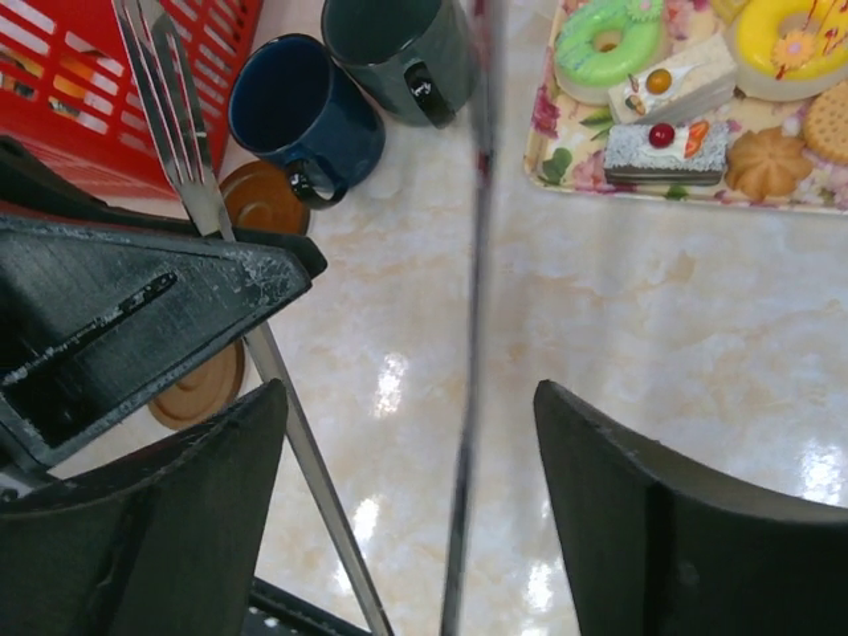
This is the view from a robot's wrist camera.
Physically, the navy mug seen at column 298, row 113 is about 4.6 inches in length.
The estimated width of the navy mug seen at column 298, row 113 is 3.2 inches.
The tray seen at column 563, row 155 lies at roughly 13.8 inches from the camera.
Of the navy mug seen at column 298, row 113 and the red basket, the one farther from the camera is the navy mug.
